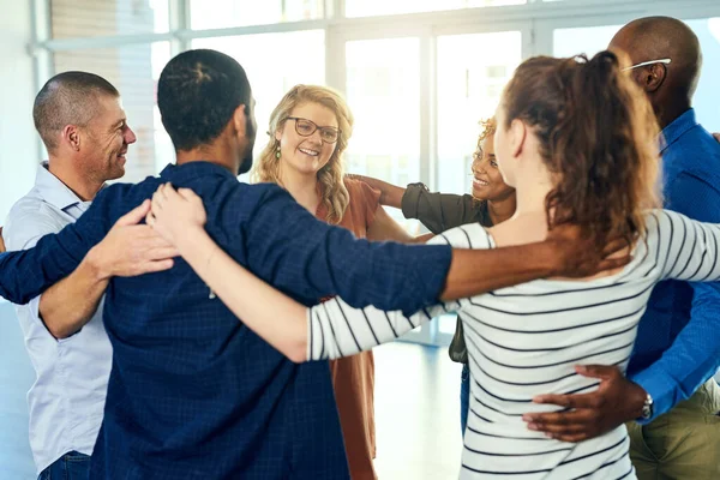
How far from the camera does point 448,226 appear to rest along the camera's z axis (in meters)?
2.71

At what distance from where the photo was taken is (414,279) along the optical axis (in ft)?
4.01

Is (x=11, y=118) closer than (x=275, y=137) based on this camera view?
No

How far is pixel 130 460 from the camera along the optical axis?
57.4 inches

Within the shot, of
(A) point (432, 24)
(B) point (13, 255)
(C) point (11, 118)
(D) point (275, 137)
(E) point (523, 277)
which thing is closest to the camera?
(E) point (523, 277)

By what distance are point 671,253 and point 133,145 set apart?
27.8 ft

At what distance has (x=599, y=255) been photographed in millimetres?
1304

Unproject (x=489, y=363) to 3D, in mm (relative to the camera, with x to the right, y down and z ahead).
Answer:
(219, 209, 1354)

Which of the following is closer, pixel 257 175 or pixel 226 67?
pixel 226 67

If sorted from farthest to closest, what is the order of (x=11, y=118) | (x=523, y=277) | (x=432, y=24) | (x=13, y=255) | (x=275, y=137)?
(x=11, y=118) → (x=432, y=24) → (x=275, y=137) → (x=13, y=255) → (x=523, y=277)

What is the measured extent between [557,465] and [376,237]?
5.48ft

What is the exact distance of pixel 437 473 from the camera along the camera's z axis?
397 centimetres

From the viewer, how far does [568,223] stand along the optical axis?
1.31 m

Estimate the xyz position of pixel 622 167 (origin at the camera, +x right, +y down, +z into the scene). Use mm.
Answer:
(429, -119, 1307)

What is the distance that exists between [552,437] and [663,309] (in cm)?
65

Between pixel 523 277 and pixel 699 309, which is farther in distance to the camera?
pixel 699 309

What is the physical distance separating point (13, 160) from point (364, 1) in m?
4.88

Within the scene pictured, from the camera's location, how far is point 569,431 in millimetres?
1339

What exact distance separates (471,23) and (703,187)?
497cm

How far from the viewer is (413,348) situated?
6.69 m

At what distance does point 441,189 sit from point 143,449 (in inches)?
220

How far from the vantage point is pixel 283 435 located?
1406mm

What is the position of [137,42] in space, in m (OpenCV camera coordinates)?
(-2.47, -2.19, 8.88)
